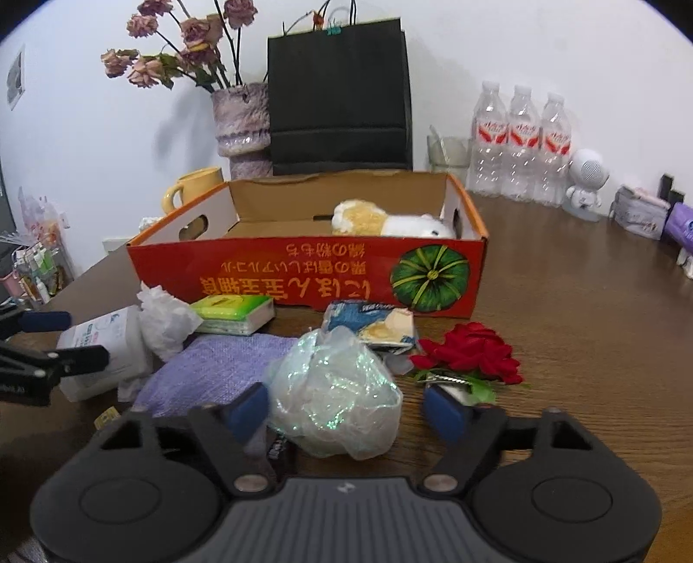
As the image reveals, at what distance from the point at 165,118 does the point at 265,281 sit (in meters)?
0.81

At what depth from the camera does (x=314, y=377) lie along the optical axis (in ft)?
0.43

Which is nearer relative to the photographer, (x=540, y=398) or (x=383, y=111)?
(x=540, y=398)

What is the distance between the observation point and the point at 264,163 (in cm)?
60.8

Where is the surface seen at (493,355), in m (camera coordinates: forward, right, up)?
(0.158, 0.078, -0.023)

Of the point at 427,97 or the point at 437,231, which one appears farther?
the point at 427,97

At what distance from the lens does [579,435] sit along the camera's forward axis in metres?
0.07

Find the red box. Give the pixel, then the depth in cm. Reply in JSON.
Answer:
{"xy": [302, 272], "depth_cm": 25.0}

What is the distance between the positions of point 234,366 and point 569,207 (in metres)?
0.63

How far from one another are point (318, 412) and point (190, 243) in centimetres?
20.1

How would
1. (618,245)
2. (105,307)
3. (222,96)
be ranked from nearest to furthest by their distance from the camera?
(105,307), (618,245), (222,96)

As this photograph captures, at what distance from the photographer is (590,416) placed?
16.2 centimetres

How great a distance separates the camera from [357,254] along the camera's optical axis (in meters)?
0.23

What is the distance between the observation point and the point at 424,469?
15.4cm

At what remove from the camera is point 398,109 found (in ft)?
1.46

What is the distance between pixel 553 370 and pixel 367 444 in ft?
0.53

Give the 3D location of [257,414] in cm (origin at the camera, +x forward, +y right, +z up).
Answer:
(11.5, -3.4, -3.8)

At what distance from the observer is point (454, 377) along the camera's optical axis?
17.3cm

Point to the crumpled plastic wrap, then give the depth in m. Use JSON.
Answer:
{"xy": [335, 394], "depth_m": 0.127}
